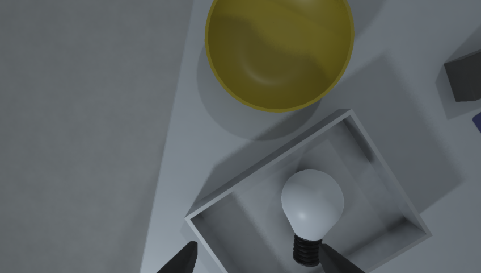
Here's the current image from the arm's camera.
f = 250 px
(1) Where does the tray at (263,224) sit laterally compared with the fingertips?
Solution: right 0.013 m
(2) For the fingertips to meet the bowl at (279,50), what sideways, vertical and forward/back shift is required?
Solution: right 0.027 m, up 0.144 m, forward 0.110 m
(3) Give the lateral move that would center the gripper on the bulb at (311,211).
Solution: right 0.047 m
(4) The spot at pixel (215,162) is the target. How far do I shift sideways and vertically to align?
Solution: left 0.038 m, up 0.030 m
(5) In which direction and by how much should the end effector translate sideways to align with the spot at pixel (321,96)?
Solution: right 0.060 m
